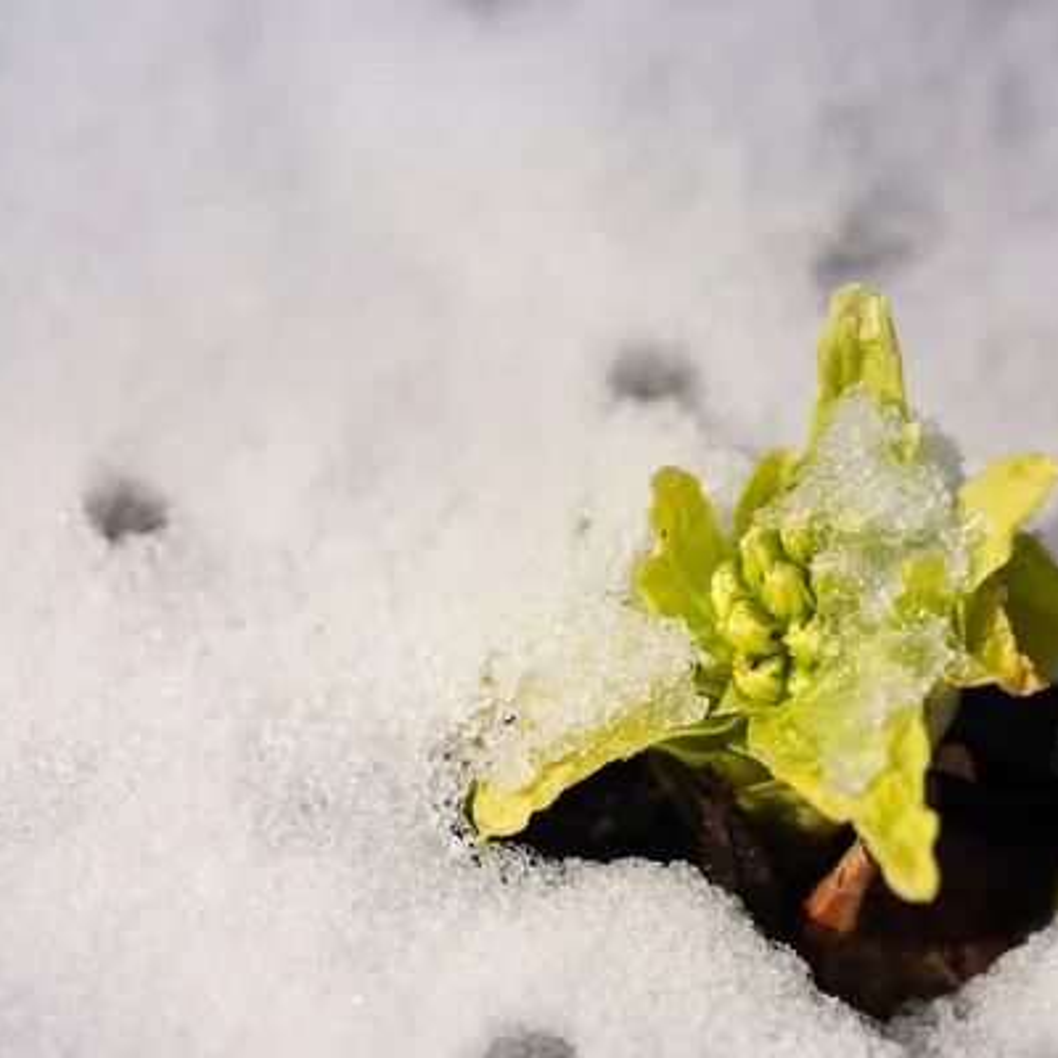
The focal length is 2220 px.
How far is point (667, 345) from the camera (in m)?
0.320
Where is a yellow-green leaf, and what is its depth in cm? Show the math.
Pixel: (683, 556)
Edge pixels: (673, 466), (704, 649)
Span in pixels = √((704 − 673)² + (649 − 466)²) = 186 px
Actual span ≈ 2.2 cm
Distance from the camera = focal length × actual span / span in pixels = 2220 × 2.2 / 186 = 26.3 cm
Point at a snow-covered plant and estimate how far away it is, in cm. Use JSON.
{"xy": [800, 625], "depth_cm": 26.2}
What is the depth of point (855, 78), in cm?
34.5
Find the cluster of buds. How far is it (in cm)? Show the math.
Pixel: (771, 612)
Edge pixels: (768, 527), (771, 704)
Span in pixels = √((771 − 768)² + (704 − 527)²) = 177 px
Actual span ≈ 2.1 cm
Distance from the camera = focal length × actual span / span in pixels = 2220 × 2.1 / 177 = 26.3 cm
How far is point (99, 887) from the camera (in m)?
0.265
